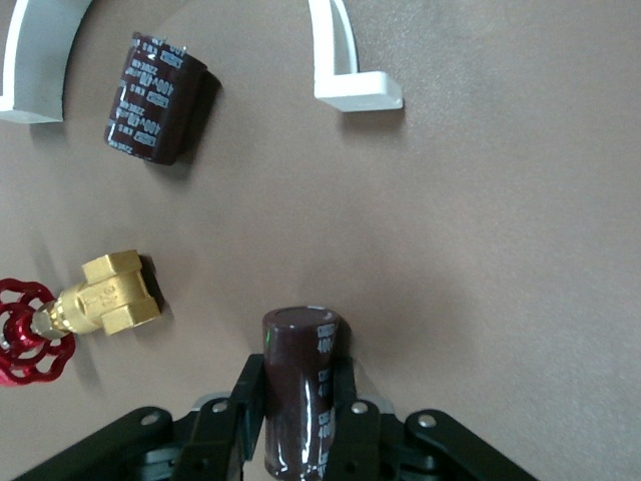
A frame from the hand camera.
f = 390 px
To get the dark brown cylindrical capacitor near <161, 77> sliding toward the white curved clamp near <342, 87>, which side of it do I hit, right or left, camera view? left
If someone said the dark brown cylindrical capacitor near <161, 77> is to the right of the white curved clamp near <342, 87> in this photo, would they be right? no
